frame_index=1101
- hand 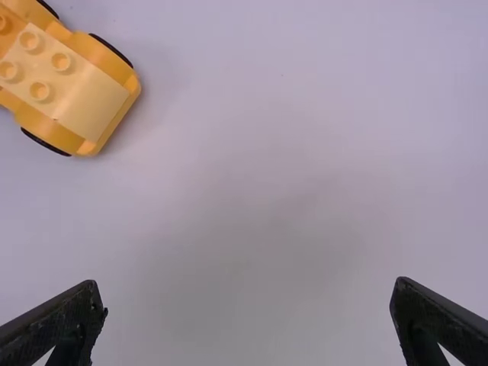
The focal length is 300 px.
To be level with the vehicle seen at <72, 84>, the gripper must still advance 2.8 inches.
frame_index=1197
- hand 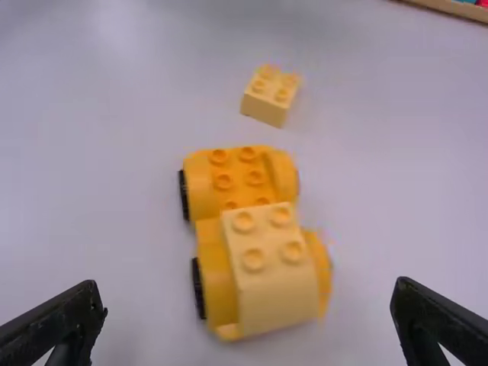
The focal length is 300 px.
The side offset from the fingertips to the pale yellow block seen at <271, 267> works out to 0.4 inches to the right.
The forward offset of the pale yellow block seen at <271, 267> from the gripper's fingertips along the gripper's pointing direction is 0.8 inches.
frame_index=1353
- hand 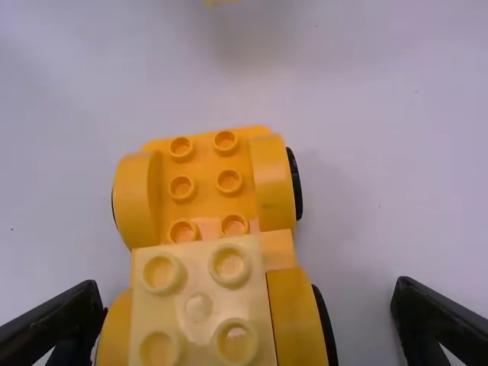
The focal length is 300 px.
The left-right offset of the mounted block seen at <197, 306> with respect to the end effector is 0.4 inches to the left.
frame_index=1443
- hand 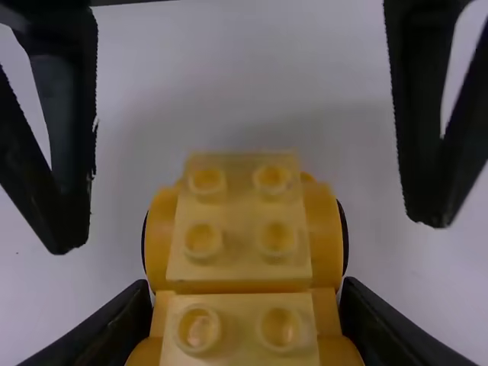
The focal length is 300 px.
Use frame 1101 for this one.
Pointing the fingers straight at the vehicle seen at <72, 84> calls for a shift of 3.1 inches to the left and 2.2 inches up.
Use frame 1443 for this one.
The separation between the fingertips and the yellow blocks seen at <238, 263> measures 1.3 inches.
